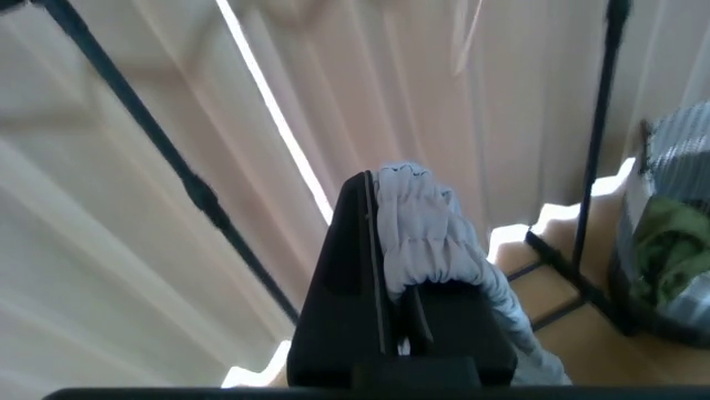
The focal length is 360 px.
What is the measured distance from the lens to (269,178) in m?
0.78

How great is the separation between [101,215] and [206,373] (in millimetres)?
698

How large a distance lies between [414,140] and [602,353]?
2.462ft

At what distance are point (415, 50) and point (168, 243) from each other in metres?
0.66

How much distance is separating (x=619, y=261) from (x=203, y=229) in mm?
1037

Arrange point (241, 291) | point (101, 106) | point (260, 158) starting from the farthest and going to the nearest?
point (241, 291), point (260, 158), point (101, 106)

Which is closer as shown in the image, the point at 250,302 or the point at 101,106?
the point at 101,106

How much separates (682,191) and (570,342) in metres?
0.52

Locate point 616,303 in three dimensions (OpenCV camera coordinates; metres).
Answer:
(0.732, 0.302, 0.994)

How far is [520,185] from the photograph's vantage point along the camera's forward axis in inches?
42.79

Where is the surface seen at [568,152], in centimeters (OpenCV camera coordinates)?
(64.1, -12.4, 106.7)

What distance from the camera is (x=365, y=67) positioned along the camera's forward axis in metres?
0.69

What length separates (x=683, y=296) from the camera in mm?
705

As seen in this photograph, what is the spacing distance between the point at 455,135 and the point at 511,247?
1.813 ft

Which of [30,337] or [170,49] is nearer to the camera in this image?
[170,49]

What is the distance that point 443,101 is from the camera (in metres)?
0.81

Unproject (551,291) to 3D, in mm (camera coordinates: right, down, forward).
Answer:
(603, 290, 1083)

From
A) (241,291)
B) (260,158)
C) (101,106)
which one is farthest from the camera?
(241,291)

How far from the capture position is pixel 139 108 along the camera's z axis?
1.405 feet

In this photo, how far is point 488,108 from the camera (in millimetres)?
875

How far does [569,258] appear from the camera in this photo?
111.8 cm

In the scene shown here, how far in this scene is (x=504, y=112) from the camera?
2.954 feet

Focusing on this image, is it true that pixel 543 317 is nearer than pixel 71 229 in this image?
No
